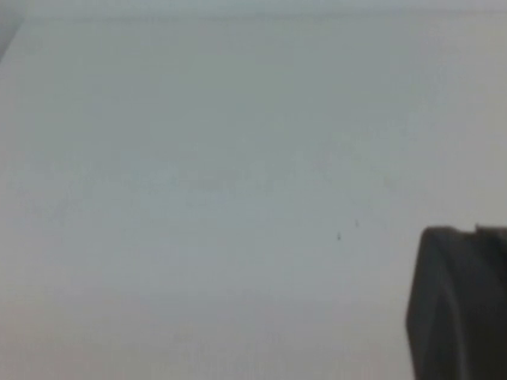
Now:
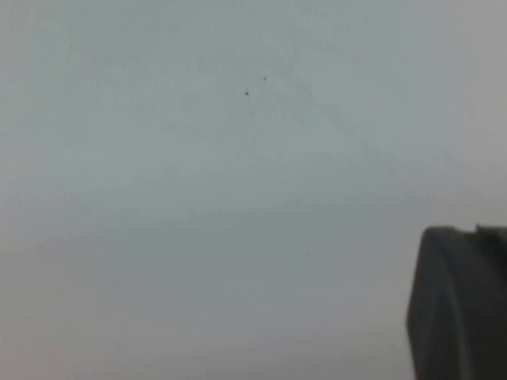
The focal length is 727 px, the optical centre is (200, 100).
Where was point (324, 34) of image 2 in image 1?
[431, 191]
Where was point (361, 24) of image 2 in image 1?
[469, 185]
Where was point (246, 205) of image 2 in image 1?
[350, 359]
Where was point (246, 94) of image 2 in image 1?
[352, 244]
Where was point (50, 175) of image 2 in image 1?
[160, 305]
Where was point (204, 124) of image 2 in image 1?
[310, 270]
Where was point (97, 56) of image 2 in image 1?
[209, 191]
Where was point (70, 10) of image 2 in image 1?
[186, 144]
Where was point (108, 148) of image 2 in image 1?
[216, 283]
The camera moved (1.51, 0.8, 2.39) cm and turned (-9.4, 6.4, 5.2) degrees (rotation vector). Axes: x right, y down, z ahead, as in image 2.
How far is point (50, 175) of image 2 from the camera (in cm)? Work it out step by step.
Same point in image 1: (160, 305)
Lens distortion: small
Corrected for the turn = (160, 305) rotated by (9.4, -6.4, -5.2) degrees = (93, 189)
Parallax in x = 93 - 50 = 43 px
Pixels from centre = 93 - 200 = -107 px
Depth = (focal length × move right - pixels from centre × move ahead) / parallax = (727 × 1.51 - (-107) × 2.39) / 43 = (1097.77 - (-255.73)) / 43 = 1353.5 / 43 = 31.5 cm
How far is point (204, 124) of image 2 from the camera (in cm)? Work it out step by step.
Same point in image 1: (310, 270)
Lens distortion: small
Corrected for the turn = (310, 270) rotated by (9.4, -6.4, -5.2) degrees = (235, 140)
Parallax in x = 235 - 204 = 31 px
Pixels from centre = 235 - 200 = 35 px
Depth = (focal length × move right - pixels from centre × move ahead) / parallax = (727 × 1.51 - 35 × 2.39) / 31 = (1097.77 - 83.65) / 31 = 1014.12 / 31 = 32.7 cm
